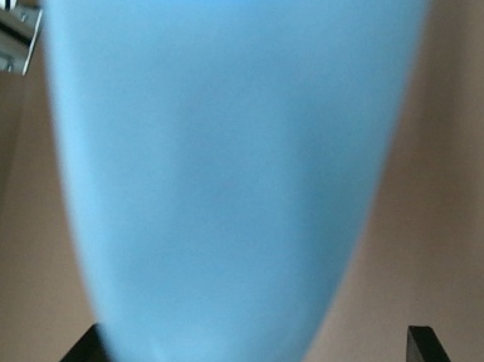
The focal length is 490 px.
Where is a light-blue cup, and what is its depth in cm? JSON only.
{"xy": [234, 27], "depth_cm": 13.8}
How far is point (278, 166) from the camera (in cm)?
15.0
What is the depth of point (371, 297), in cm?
43.5
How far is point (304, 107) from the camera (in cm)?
14.9
